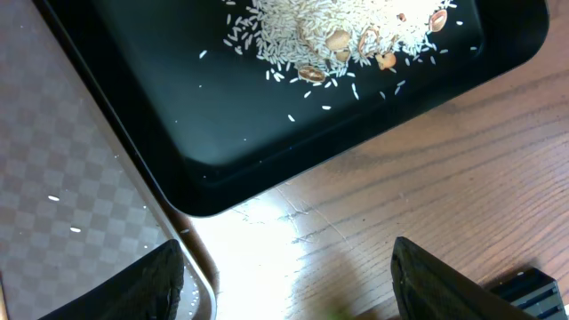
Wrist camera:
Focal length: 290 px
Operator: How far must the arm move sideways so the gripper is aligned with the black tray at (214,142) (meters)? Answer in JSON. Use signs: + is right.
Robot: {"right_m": -0.051}
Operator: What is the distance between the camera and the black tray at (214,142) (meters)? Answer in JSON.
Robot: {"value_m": 0.217}
